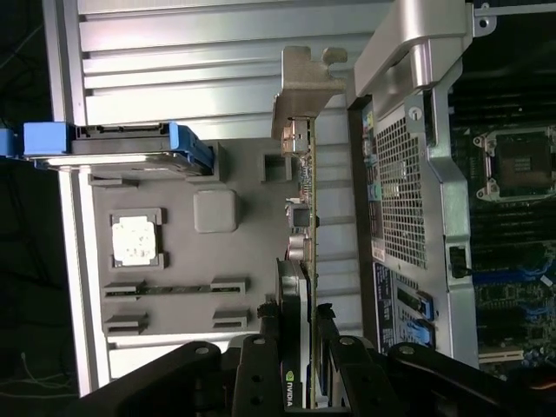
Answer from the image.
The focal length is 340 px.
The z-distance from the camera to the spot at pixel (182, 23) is 368 mm.
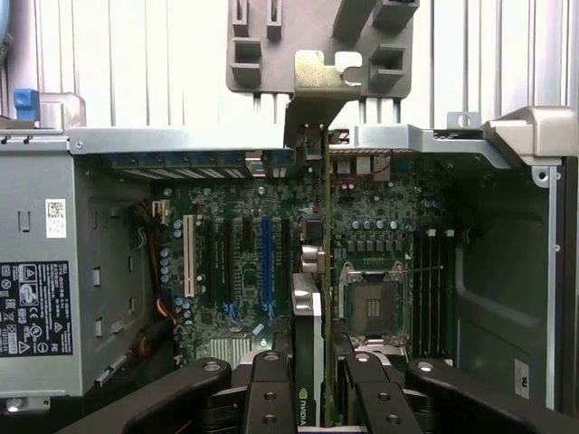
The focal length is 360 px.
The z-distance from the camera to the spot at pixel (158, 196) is 378 mm.
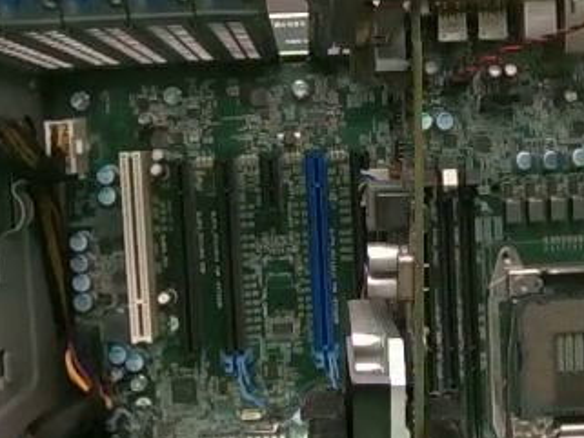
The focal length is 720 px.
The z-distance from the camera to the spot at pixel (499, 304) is 329 mm.
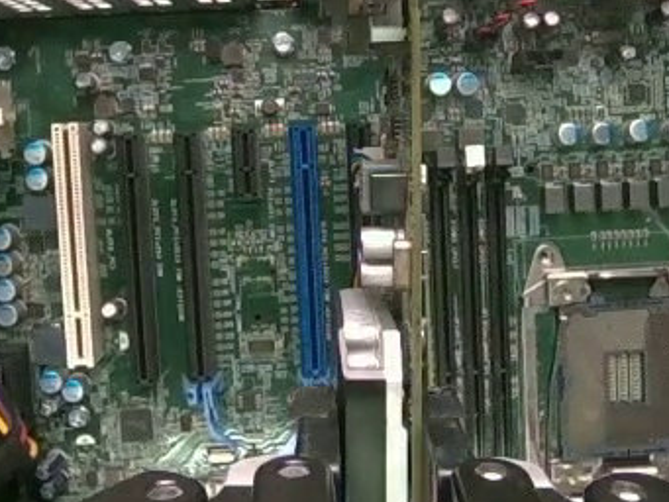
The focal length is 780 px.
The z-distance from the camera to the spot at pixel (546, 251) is 285 mm.
